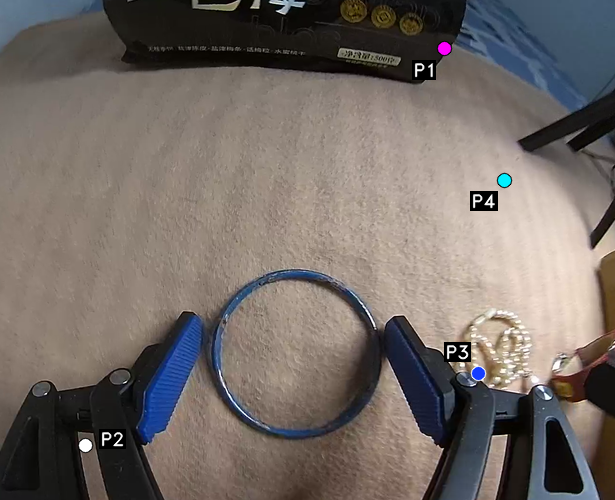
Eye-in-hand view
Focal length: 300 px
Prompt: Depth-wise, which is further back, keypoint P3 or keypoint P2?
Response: Keypoint P3

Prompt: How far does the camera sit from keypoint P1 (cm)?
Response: Approximately 15.9 cm

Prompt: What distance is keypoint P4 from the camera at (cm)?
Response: Approximately 17.2 cm

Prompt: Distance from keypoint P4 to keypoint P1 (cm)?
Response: Approximately 10.4 cm

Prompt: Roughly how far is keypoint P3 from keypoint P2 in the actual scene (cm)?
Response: Approximately 18.6 cm

